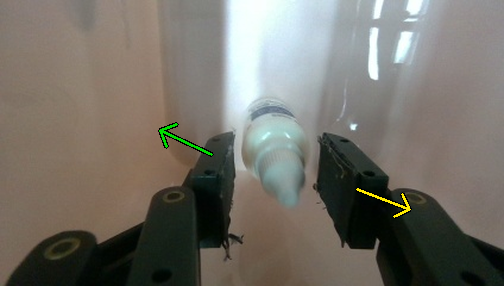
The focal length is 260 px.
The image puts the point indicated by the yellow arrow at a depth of seven centimetres.
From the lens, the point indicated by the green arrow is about sixteen centimetres away.
